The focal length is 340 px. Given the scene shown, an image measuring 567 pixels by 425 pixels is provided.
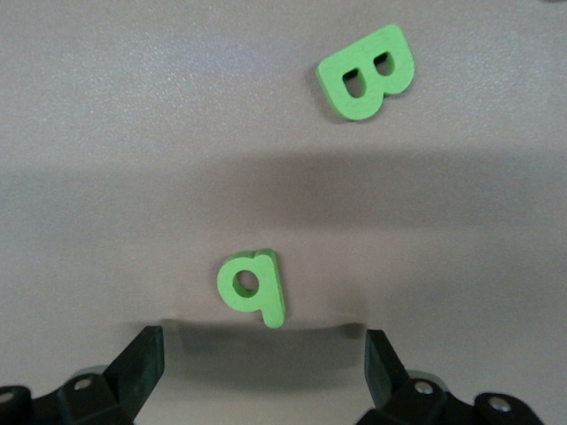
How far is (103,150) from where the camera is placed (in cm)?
13.2

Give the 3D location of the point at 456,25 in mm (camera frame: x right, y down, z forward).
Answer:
(62, -69, 123)

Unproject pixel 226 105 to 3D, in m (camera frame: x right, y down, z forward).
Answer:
(-0.022, -0.042, 0.129)

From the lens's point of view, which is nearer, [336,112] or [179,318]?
[336,112]

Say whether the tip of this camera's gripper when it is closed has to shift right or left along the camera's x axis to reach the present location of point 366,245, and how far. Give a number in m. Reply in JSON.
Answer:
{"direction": "right", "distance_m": 0.043}

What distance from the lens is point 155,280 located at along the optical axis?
0.474ft

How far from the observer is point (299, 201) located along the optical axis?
0.450ft

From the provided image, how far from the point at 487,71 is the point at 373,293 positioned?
97 millimetres

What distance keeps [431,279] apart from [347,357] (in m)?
0.051

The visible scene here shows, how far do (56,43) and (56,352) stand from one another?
129 mm

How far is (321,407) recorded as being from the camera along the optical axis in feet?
0.523

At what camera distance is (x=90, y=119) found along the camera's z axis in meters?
0.129

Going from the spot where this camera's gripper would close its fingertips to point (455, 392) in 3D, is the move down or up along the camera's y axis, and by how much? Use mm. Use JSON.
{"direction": "down", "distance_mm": 20}

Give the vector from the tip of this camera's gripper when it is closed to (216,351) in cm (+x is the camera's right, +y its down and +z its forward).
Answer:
(-2.1, -0.2, -1.2)

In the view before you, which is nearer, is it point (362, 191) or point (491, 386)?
point (362, 191)

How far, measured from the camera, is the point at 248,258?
0.135 m

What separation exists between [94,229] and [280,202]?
0.252ft

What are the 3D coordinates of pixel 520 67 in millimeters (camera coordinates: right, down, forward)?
(87, -55, 126)

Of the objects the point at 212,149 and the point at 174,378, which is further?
the point at 174,378

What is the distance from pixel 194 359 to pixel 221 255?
52 millimetres

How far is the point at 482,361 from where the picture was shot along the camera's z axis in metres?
0.154

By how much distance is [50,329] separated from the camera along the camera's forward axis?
15.0 cm

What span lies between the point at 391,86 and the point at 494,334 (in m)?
0.117

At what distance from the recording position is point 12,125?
130 mm

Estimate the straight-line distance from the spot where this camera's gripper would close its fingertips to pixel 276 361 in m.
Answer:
0.013
